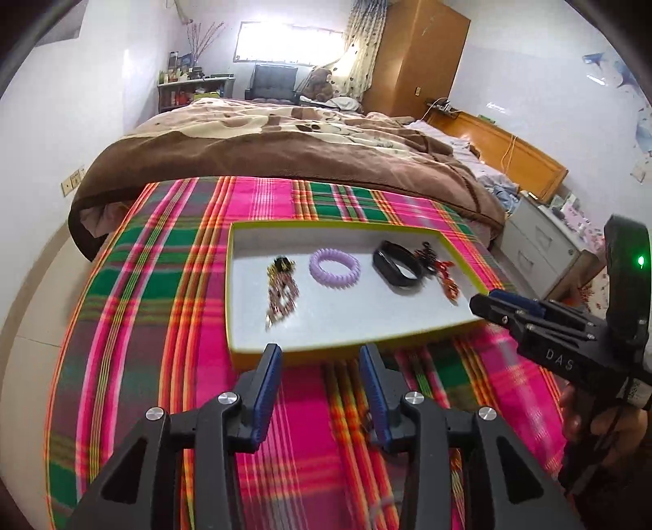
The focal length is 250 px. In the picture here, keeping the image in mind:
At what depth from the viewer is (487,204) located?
88.1 centimetres

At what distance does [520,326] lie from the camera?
0.12m

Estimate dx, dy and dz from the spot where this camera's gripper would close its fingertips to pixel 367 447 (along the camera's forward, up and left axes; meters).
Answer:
(0.020, -0.081, -0.032)

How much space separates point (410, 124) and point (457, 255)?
1.95 metres

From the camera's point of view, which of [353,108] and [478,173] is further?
[353,108]

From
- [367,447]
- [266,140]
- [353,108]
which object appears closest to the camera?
[367,447]

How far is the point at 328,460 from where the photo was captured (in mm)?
140

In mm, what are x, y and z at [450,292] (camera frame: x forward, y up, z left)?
(274, -9, -152)

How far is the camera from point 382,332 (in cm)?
22.3

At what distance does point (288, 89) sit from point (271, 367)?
9.295 ft

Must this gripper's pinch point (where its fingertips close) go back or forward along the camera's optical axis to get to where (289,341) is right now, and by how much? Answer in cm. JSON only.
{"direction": "forward", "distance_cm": 6.8}

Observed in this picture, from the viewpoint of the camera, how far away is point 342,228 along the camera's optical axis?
11.29 inches

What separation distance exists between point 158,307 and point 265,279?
0.11 m

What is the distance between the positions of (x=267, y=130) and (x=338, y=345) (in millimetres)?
875

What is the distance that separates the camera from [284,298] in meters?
0.23

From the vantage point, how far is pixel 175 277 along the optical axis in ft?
0.72

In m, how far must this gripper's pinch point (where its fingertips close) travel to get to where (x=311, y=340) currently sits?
0.07

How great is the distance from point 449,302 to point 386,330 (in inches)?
4.13

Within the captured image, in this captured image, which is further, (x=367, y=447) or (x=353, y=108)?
(x=353, y=108)

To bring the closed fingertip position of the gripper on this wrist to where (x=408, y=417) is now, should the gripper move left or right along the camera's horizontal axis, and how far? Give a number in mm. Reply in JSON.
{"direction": "right", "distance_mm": 29}

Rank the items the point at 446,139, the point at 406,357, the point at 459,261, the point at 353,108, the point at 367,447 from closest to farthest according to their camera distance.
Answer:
the point at 367,447, the point at 406,357, the point at 459,261, the point at 446,139, the point at 353,108

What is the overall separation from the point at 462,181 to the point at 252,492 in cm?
117.8

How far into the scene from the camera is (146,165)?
512 millimetres

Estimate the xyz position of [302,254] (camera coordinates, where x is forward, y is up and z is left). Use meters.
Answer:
(0.275, 0.034, 0.023)

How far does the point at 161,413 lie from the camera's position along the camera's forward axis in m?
0.06

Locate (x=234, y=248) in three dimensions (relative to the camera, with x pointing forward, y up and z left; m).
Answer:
(0.255, 0.039, 0.095)

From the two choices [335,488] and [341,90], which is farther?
[341,90]
